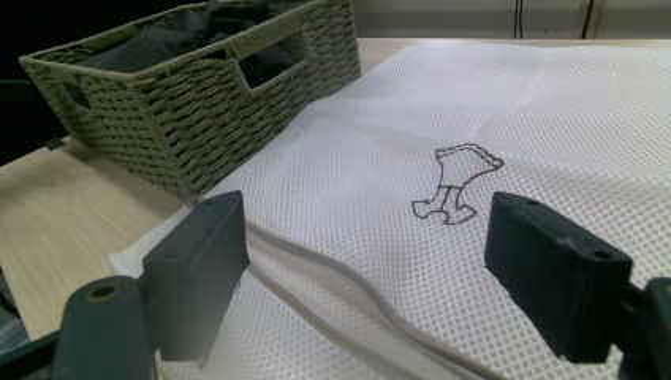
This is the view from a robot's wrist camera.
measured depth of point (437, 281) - 20 centimetres.
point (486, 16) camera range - 144 centimetres.
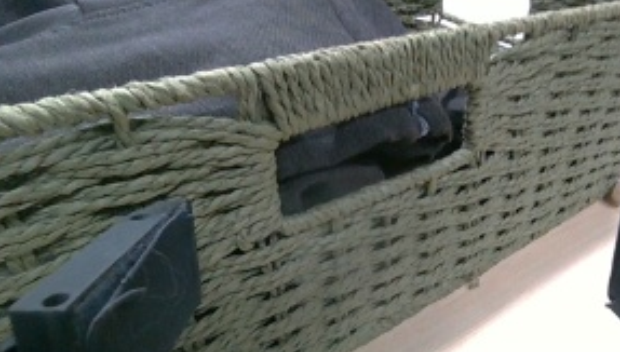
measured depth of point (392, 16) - 21 centimetres.
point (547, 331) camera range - 19 centimetres.
